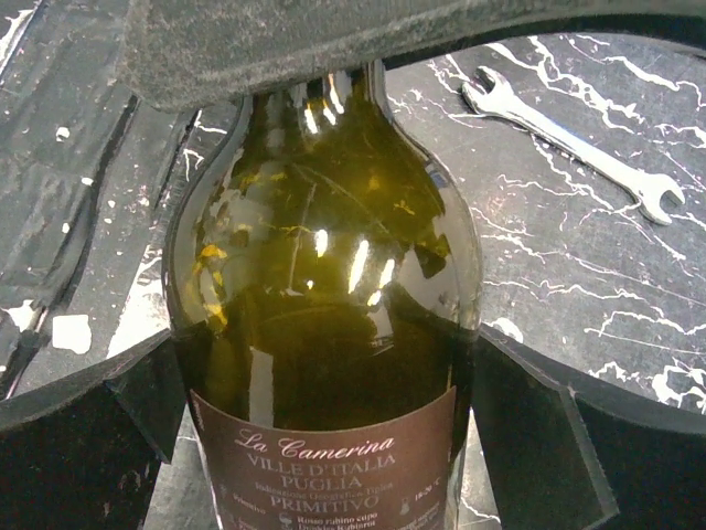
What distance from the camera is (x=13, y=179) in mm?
233

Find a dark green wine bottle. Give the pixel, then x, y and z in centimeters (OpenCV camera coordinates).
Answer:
[323,287], at (-0.5, 0.4, 8.8)

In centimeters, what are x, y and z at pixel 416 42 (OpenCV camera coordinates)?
(0.9, -3.1, 6.8)

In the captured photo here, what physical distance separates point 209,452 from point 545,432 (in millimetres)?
73

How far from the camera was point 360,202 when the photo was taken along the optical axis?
9.0 cm

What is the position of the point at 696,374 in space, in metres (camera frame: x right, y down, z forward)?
(0.219, 0.070, 0.310)

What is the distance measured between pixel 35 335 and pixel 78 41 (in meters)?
0.162

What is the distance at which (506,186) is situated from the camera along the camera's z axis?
0.306 metres

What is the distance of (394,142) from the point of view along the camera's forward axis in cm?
9.7

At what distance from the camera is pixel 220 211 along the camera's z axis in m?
0.095

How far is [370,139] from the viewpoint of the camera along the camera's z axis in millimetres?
93

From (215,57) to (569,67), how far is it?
0.336 meters

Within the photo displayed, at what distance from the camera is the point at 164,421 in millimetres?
119

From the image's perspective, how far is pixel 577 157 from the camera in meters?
0.325

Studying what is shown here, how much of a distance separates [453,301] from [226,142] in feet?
0.193

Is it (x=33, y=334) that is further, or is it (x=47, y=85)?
(x=47, y=85)

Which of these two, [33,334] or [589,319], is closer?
[33,334]

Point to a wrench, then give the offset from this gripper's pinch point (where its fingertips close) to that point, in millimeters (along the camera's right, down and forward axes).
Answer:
(571,137), offset (154, -106, 177)
